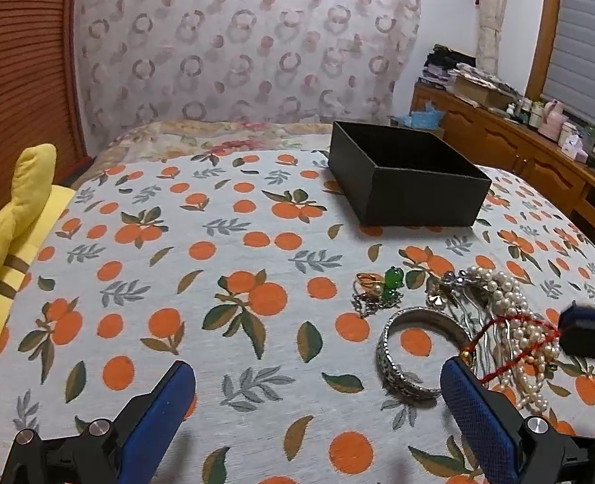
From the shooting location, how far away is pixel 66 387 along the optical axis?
0.400 ft

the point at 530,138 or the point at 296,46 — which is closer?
the point at 530,138

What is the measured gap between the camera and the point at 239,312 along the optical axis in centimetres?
17.8

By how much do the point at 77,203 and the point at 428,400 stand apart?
1.183 ft

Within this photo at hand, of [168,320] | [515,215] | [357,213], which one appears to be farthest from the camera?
[515,215]

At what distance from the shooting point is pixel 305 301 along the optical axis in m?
0.19

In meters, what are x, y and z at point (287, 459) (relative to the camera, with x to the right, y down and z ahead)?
(-0.006, 0.096, 0.112)

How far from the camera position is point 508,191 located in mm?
387

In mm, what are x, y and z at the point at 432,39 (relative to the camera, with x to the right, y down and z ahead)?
(974, -1583, 1800)

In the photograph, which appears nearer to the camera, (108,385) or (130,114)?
(108,385)

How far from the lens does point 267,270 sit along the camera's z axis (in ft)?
0.69

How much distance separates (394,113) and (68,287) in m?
2.43

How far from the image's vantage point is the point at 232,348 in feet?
0.52

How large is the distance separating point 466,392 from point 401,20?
2384 millimetres

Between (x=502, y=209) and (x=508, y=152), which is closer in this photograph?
(x=502, y=209)

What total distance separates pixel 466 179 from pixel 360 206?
0.333 feet

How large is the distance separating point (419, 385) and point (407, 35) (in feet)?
7.77

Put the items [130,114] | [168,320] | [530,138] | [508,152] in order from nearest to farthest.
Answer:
[168,320], [530,138], [508,152], [130,114]

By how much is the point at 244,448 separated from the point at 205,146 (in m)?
1.19

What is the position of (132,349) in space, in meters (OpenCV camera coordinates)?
(-0.096, 0.058, 0.150)

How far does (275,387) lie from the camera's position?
0.14m

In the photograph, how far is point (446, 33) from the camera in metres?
1.76

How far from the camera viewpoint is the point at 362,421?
0.13 metres
